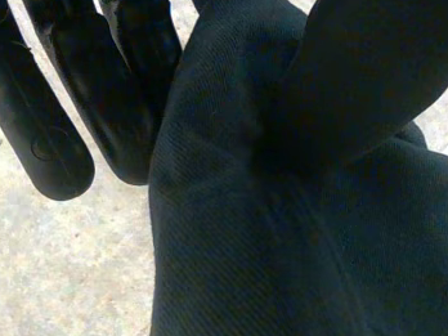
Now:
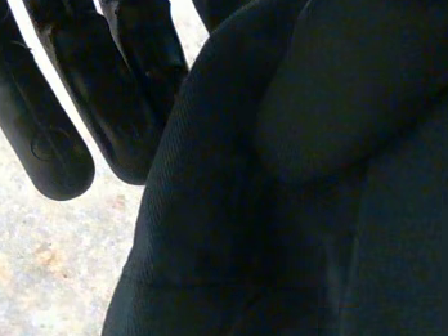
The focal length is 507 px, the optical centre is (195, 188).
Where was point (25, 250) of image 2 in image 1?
out of view
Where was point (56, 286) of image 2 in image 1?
out of view
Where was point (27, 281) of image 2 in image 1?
out of view
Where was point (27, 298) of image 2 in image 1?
out of view
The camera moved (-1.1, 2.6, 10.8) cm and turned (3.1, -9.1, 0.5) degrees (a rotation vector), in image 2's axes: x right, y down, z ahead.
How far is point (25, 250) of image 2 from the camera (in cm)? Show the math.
Same point in image 1: out of view, so can't triangulate
Depth by eye ≈ 62.8 cm
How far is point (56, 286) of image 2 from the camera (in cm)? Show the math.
Same point in image 1: out of view, so can't triangulate
Depth by eye ≈ 62.8 cm
